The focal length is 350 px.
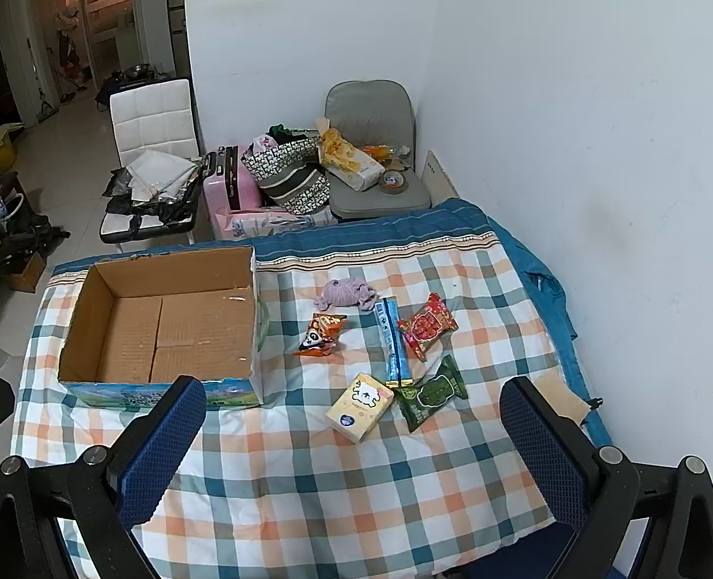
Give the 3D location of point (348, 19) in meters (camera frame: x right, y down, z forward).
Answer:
(-0.027, -1.027, 1.051)

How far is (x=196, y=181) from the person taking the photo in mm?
1234

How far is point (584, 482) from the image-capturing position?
0.209 ft

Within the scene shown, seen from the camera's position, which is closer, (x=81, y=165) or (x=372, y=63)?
(x=372, y=63)

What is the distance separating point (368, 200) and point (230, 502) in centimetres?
113.2

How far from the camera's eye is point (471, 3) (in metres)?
0.803

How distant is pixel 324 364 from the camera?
573mm

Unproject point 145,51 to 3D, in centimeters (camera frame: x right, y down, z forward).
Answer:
(-237.9, -265.6, 274.5)

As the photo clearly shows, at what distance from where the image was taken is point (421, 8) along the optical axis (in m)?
1.022

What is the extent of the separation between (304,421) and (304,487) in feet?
0.347

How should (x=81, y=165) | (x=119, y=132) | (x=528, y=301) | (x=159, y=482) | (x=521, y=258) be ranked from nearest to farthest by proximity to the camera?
1. (x=159, y=482)
2. (x=528, y=301)
3. (x=521, y=258)
4. (x=119, y=132)
5. (x=81, y=165)

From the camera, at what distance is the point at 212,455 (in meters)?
0.456

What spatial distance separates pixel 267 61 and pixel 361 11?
16.57 inches

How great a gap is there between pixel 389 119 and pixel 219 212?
80.8 cm

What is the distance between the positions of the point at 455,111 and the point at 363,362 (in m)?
0.960

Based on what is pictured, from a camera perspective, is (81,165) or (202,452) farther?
(81,165)

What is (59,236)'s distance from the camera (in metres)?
1.573

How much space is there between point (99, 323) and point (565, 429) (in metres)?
0.708

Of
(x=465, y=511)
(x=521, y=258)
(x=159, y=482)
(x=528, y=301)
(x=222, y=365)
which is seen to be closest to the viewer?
(x=159, y=482)

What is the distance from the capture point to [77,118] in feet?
8.628

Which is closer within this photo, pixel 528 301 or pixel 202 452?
pixel 202 452

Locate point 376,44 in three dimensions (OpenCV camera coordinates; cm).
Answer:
(8.1, -97.0, 114.9)

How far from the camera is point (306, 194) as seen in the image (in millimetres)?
1314
